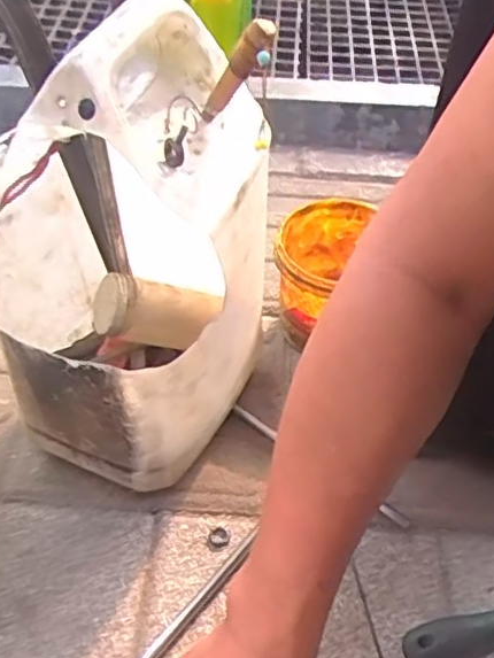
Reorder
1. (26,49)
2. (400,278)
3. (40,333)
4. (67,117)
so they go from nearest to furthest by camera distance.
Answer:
(400,278)
(67,117)
(26,49)
(40,333)

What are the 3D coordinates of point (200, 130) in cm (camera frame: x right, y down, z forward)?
(-3.1, -13.4, 48.0)

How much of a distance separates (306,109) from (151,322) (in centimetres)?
46.2

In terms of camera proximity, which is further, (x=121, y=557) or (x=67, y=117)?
(x=121, y=557)

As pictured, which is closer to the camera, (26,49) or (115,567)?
(26,49)

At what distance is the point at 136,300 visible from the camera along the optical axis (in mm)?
601

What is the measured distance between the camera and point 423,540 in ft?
1.889

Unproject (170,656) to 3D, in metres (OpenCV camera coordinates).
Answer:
(-0.059, 0.252, 0.505)

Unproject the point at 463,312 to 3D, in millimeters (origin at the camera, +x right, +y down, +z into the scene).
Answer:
(111, -8, 351)

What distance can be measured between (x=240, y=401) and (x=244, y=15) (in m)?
0.327

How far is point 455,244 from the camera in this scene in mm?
318

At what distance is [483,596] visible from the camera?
54.3cm

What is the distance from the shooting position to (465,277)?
330 millimetres

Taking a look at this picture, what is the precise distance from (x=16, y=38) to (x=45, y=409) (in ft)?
0.871

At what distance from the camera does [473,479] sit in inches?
22.93

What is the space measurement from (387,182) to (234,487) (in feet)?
1.670

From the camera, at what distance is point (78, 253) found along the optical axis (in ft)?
2.131

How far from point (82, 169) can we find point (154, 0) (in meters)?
0.143

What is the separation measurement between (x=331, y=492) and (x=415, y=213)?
150mm

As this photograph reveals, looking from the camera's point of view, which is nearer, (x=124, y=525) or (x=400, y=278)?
(x=400, y=278)

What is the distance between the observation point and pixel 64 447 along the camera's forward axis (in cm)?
57.0

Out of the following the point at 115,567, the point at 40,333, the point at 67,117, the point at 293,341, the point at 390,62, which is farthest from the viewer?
the point at 390,62

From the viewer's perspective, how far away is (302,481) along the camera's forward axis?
36.6 cm
